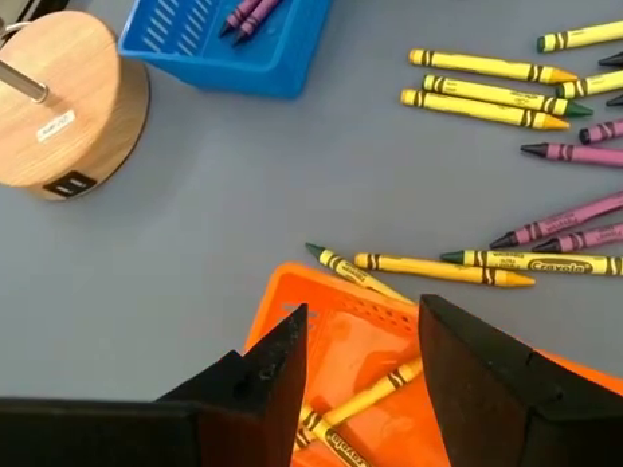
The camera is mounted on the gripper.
Say the depth of the surface at (553, 94). I need it in centimetres. Just the number. 24
Can you estimate how far the surface at (302, 74) is from the surface at (576, 138) in centimetres? Just the number. 16
Find which of the surface at (576, 138) and the surface at (51, 144) lies farther from the camera. surface at (51, 144)
From the camera's point of view, is the surface at (522, 222) or the surface at (302, 74) farther away? surface at (302, 74)
For this image, determine the depth of the surface at (231, 285). I need it in centimetres. Just the number. 27
Is the surface at (386, 392) more than 47 cm from where the picture was taken? (yes/no) No
How much distance lies between the surface at (522, 222) and the surface at (553, 94), point to point in centimetres? Just the number. 7
I need the actual distance from the surface at (51, 144) to the surface at (231, 285), not the on-screen one. I need it in centimetres. Just the number. 16
